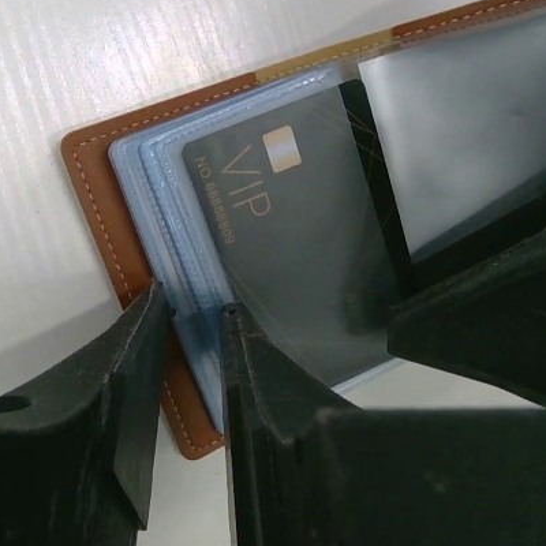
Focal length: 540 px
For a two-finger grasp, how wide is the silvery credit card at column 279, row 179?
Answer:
4.6 cm
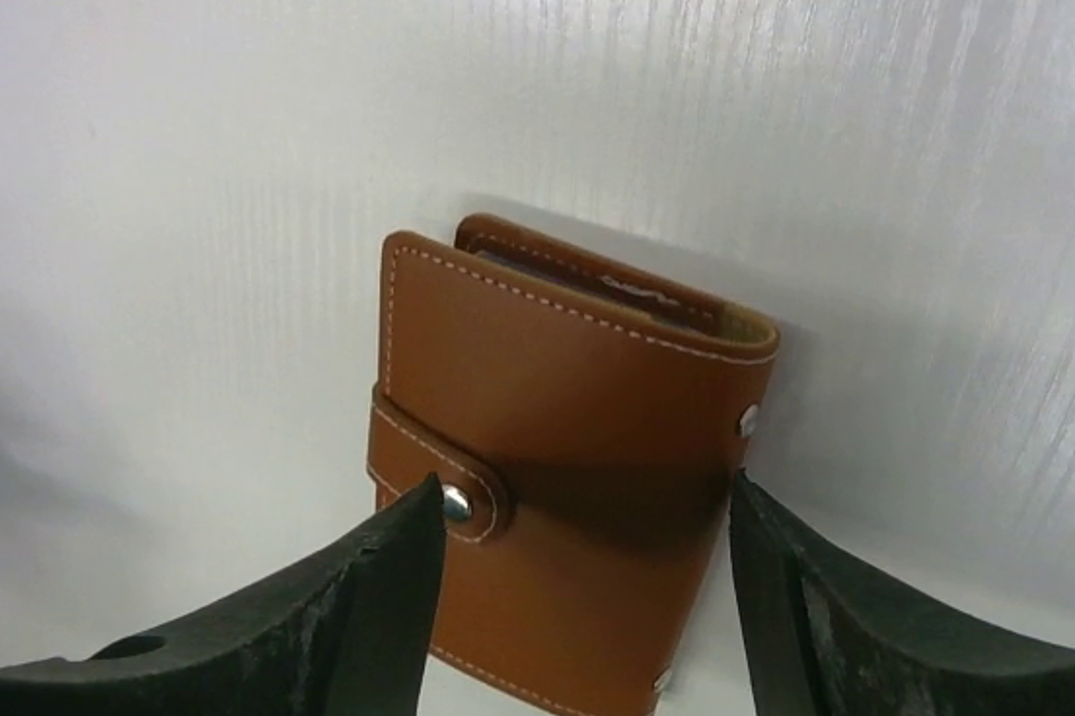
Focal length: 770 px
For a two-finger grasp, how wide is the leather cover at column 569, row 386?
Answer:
7.6 cm
